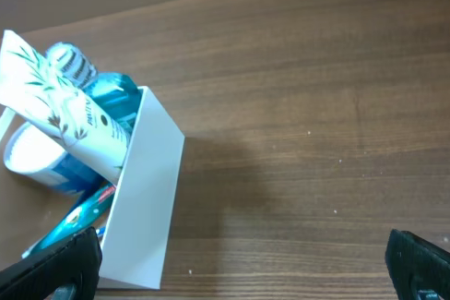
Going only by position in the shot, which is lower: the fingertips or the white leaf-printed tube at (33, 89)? the fingertips
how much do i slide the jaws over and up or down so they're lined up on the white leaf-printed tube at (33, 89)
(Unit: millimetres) left by 149 mm, then up by 15 mm
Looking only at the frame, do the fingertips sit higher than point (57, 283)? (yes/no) yes
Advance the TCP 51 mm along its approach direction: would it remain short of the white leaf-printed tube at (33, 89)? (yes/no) yes
